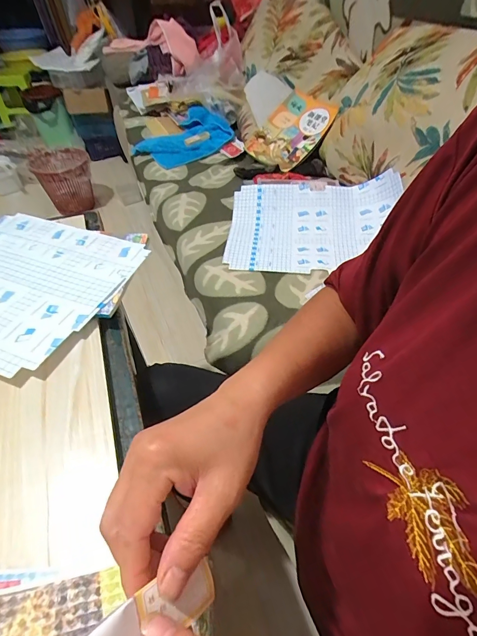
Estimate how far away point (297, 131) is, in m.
1.044
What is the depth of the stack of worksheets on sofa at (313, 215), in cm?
80.1
